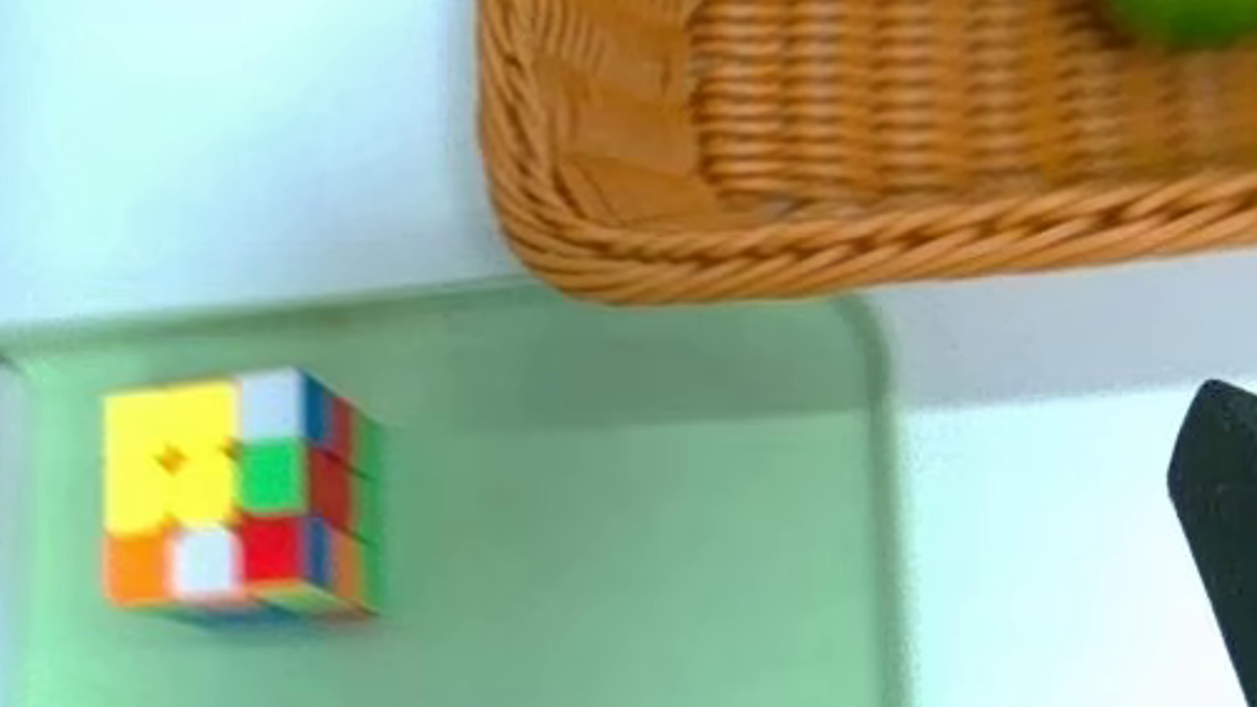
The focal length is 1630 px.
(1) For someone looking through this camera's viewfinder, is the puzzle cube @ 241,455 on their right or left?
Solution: left
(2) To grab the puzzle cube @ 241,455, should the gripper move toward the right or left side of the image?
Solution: left
